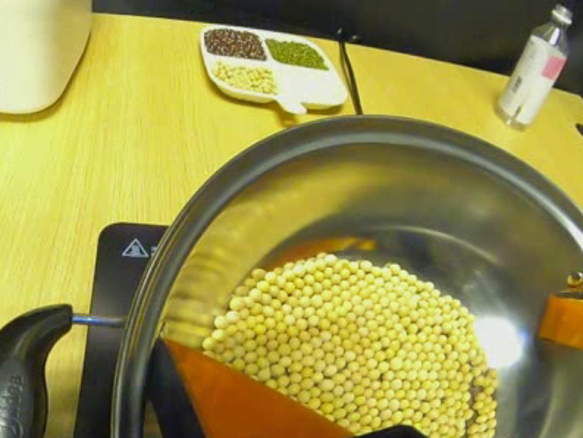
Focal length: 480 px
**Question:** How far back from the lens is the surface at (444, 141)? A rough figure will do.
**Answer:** ~23 cm

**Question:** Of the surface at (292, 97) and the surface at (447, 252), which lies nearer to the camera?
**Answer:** The surface at (447, 252)

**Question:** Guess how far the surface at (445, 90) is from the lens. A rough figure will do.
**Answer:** ~60 cm

